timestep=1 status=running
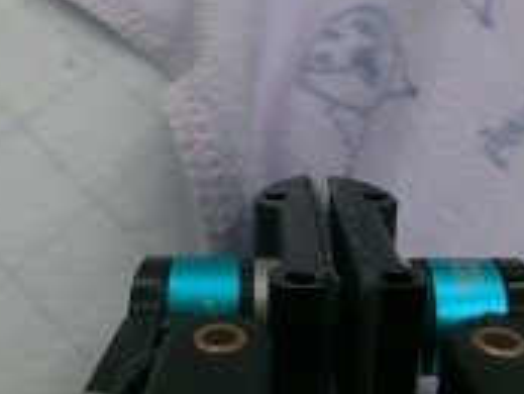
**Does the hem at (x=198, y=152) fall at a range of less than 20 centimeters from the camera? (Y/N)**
Y

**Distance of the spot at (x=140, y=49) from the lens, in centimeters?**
13.7 centimeters

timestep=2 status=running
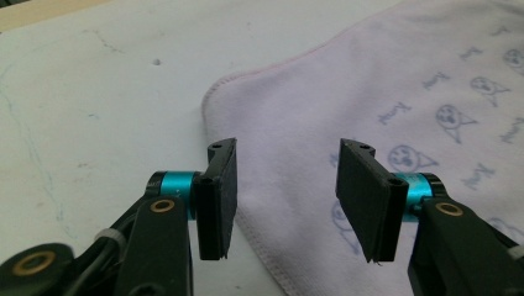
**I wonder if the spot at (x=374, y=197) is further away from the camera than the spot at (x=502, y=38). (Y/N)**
N

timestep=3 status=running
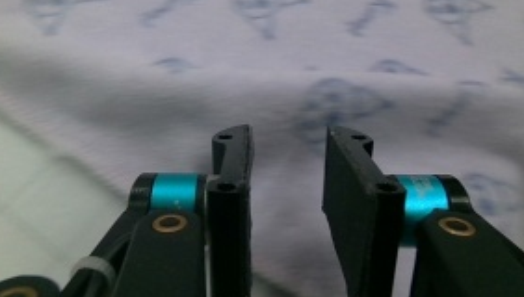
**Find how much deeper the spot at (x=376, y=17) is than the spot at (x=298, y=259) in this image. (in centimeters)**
5.9 centimeters

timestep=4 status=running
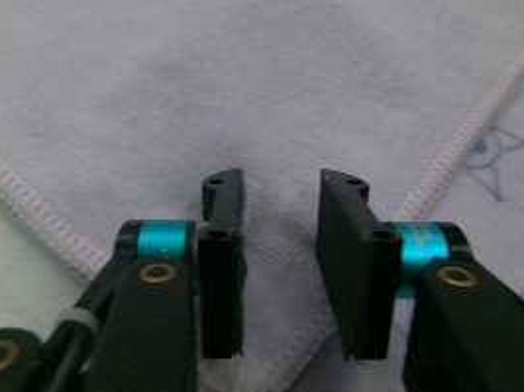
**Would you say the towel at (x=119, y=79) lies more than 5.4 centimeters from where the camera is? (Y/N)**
Y

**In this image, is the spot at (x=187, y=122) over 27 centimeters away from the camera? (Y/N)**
N

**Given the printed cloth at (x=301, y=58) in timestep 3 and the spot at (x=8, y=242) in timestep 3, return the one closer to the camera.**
the spot at (x=8, y=242) in timestep 3

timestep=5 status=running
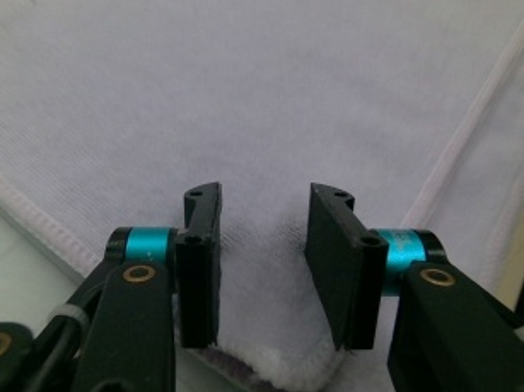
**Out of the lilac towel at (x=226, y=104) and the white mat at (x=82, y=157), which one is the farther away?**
the lilac towel

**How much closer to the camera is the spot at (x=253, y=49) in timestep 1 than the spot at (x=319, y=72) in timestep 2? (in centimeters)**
7.7 centimeters

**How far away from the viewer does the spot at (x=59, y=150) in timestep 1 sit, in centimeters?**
12.5 centimeters

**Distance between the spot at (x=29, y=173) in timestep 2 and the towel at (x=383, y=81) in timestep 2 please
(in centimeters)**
23.4 centimeters

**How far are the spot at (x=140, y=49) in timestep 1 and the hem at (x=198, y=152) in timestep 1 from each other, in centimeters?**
4.0 centimeters

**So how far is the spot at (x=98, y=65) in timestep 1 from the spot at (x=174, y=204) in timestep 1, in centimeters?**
4.2 centimeters

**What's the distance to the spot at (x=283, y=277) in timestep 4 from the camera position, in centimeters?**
9.9 centimeters

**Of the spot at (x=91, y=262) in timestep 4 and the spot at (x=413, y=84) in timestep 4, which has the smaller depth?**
the spot at (x=91, y=262) in timestep 4

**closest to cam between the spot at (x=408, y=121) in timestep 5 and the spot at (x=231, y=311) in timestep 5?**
the spot at (x=231, y=311) in timestep 5

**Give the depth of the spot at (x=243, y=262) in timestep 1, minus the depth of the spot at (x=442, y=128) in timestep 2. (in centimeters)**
-9.5 centimeters

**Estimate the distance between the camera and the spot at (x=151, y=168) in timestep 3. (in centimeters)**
12.4 centimeters

